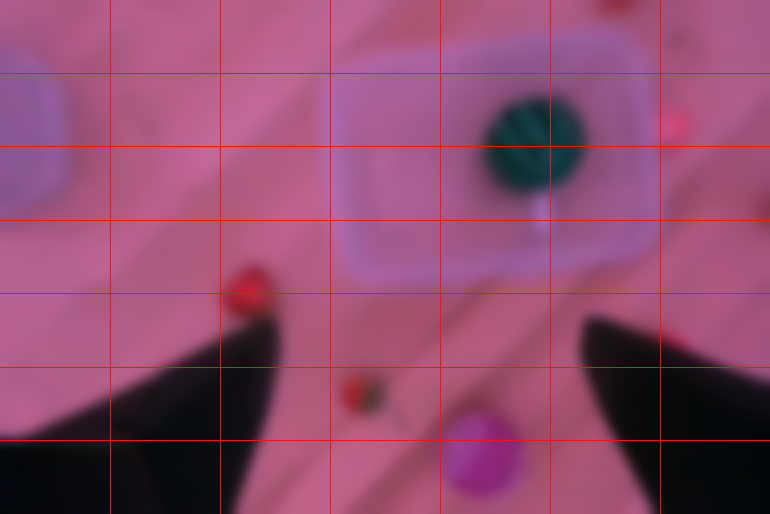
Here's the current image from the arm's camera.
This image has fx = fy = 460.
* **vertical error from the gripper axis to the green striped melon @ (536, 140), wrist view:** 2.9 cm up
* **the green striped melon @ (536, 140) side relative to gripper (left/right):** right
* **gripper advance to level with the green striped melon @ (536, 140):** 18.1 cm
